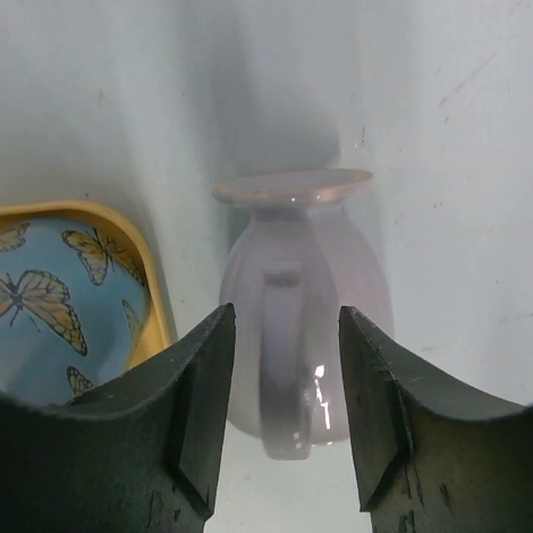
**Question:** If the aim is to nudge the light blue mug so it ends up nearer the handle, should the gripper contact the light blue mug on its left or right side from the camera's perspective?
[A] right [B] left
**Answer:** B

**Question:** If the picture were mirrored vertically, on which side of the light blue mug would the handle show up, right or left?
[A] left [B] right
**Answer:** B

